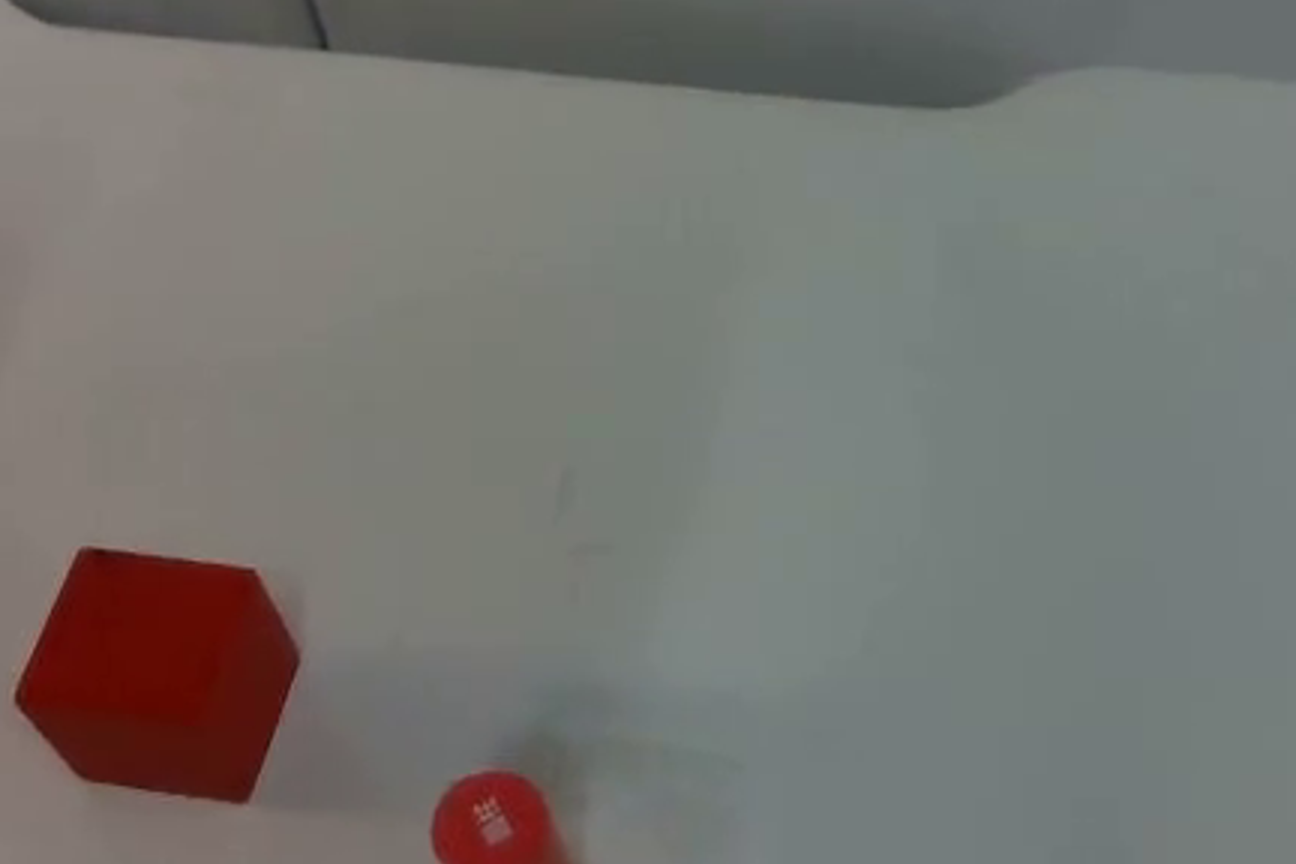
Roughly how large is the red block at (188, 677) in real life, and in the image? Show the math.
True span ≈ 6.7 cm
Opposite edges: (34, 653), (286, 693)
Span in the image = √((286 - 34)² + (693 - 653)²) = 255 px
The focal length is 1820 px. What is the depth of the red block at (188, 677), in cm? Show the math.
Depth = focal length · true span / span in the image = 1820 · 6.7 / 255 = 47.8 cm
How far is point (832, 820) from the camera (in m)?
0.509
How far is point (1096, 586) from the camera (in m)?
0.548
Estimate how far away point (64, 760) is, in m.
0.521
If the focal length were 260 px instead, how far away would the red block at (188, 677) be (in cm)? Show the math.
Depth = focal length · true span / span in the image = 260 · 6.7 / 255 = 6.8 cm
